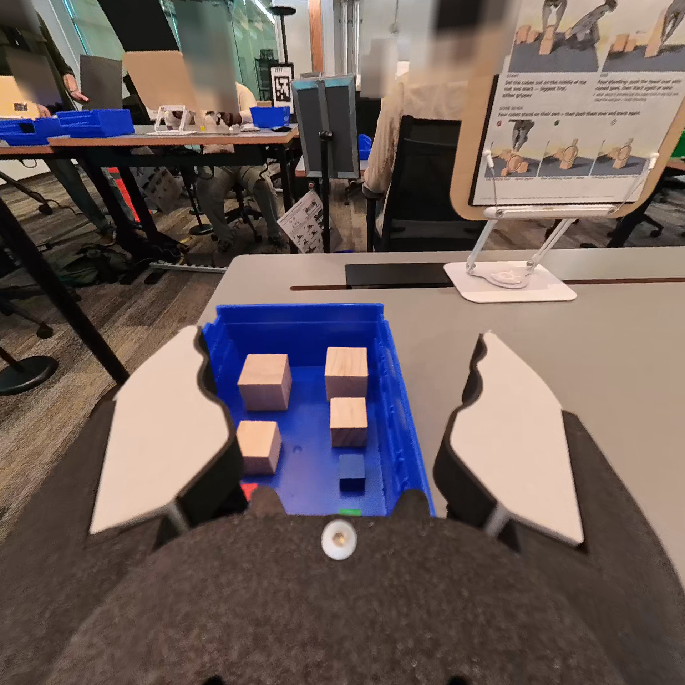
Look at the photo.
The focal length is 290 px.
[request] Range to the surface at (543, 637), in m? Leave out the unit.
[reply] 0.040
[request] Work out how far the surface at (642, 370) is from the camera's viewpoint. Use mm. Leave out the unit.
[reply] 414
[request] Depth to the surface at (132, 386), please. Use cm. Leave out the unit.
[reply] 8.5
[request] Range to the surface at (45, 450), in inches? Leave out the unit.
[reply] 44.5
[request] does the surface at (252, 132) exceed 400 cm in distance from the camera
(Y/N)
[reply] N
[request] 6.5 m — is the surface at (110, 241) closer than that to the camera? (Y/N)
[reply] Y
